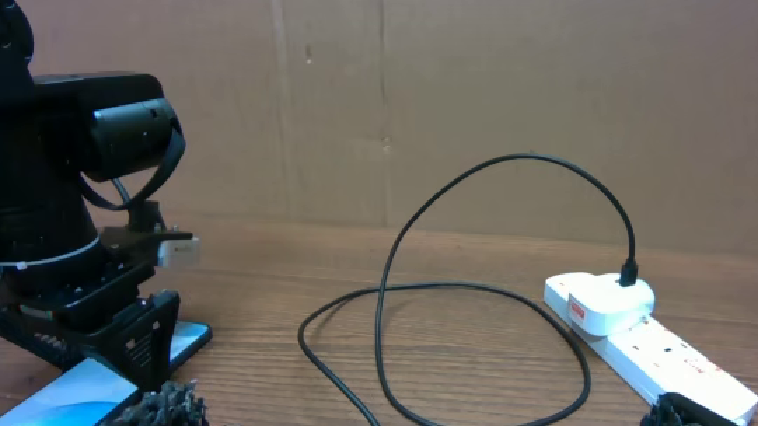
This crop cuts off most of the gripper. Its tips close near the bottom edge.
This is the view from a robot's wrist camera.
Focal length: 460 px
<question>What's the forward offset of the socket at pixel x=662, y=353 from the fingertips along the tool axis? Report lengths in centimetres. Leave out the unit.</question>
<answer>22.0</answer>
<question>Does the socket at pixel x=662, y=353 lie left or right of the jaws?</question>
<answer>right</answer>
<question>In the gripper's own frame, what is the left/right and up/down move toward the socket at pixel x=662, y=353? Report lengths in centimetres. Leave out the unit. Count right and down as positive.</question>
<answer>17.9, 15.4</answer>
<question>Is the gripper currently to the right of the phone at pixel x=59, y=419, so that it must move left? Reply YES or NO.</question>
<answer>YES.</answer>
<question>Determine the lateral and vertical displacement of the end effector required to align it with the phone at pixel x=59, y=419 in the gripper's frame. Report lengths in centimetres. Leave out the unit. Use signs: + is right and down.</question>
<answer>-26.5, 17.2</answer>
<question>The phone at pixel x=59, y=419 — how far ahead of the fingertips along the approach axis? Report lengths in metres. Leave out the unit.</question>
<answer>0.165</answer>
